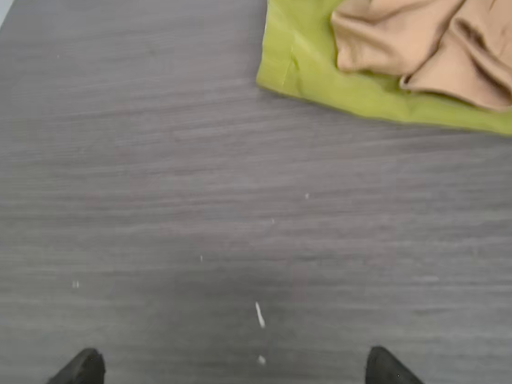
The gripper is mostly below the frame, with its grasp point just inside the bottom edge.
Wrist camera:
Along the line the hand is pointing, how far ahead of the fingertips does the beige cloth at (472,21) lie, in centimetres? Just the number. 11.6
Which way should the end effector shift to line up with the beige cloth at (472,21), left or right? right
